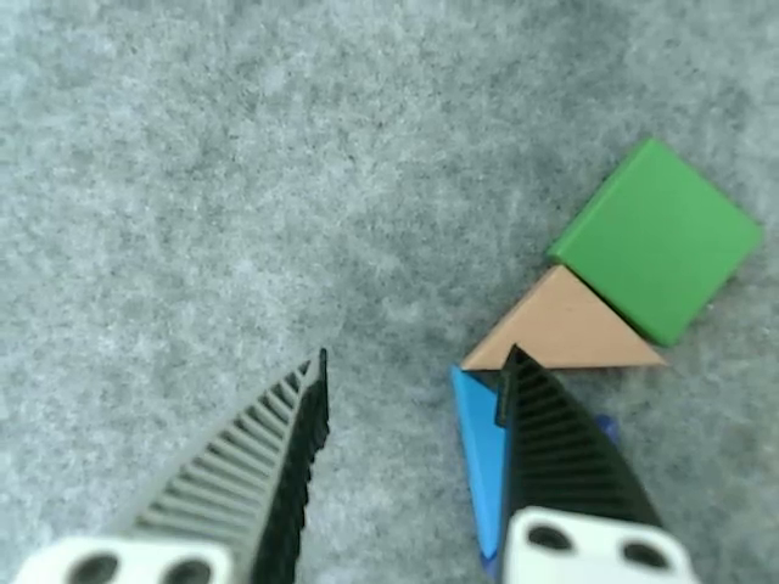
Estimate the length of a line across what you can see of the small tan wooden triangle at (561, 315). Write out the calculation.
Physical span ≈ 2.4 cm
Edges: (560, 265), (563, 368)
Apparent span = √((563 − 560)² + (368 − 265)²) = 103 px
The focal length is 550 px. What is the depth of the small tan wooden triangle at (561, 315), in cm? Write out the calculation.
Distance = focal length × physical span / apparent span = 550 × 2.4 / 103 = 12.8 cm
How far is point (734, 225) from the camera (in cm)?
12.7
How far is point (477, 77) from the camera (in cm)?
13.5
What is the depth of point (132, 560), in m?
0.066
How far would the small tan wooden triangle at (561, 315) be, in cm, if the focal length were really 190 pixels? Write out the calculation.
Distance = focal length × physical span / apparent span = 190 × 2.4 / 103 = 4.4 cm
